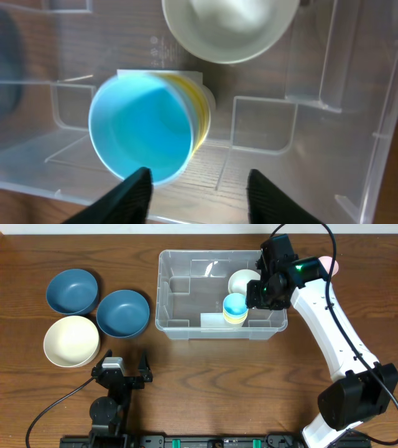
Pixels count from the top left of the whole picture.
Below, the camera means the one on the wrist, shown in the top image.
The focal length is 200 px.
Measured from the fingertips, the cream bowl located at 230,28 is 193mm away.
